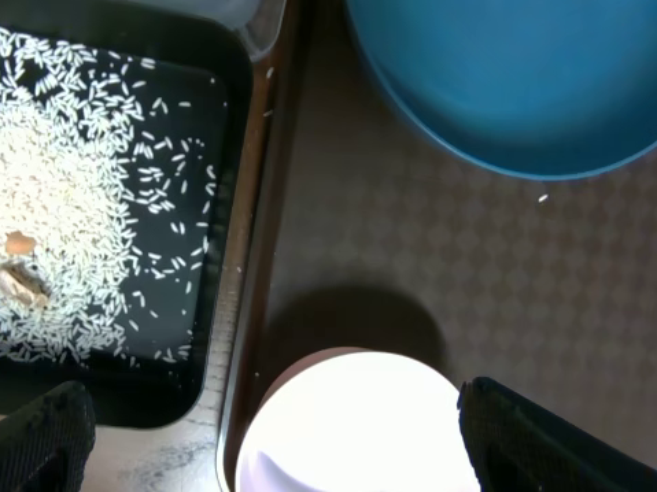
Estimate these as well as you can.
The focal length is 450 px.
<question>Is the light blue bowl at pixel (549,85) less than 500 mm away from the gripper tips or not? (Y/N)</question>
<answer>Y.</answer>
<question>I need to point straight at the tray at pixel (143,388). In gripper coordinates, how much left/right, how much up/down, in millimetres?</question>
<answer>The in-plane displacement from the gripper axis to the tray at pixel (143,388) amounts to 69 mm left and 100 mm down.</answer>
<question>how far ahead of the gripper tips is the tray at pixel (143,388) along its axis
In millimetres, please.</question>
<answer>Approx. 108 mm.</answer>
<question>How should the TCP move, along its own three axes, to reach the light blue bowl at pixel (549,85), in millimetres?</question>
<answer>It's 157 mm right, 44 mm up and 196 mm forward in the gripper's frame.</answer>
